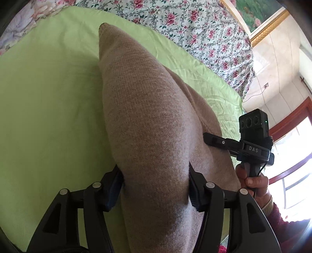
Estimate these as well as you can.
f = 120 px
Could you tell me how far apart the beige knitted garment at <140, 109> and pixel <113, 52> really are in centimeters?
roughly 9.1 cm
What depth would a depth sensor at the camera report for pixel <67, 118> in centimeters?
roughly 12.3 cm
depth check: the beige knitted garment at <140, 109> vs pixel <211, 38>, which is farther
pixel <211, 38>
